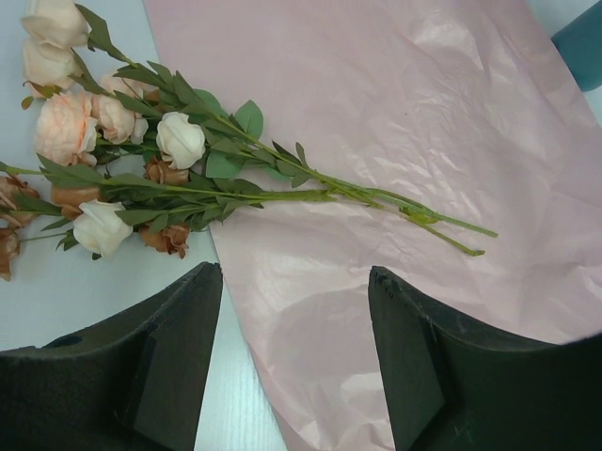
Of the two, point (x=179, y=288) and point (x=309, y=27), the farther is point (x=309, y=27).
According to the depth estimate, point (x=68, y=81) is 29.4 cm from the camera.
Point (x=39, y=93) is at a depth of 33.0 cm.
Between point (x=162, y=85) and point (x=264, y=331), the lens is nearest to point (x=162, y=85).
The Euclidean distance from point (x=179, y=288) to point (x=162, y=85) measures 23.8 cm.
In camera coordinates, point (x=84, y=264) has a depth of 32.3 cm.
